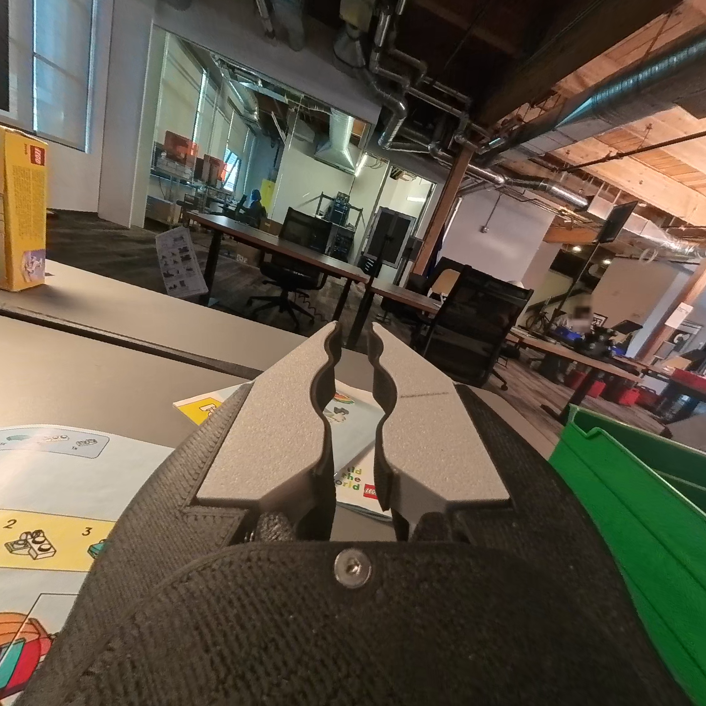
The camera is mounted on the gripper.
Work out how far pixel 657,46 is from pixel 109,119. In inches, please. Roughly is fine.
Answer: ~224 in
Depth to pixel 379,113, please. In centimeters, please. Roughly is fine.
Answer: Looks like 416 cm.
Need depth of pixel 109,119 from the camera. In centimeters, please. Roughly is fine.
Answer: It's roughly 392 cm from the lens.
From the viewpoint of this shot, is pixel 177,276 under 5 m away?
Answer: Yes.
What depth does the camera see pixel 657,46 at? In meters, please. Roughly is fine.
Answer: Roughly 2.44 m.
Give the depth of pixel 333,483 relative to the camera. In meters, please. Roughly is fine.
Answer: It's 0.21 m away.
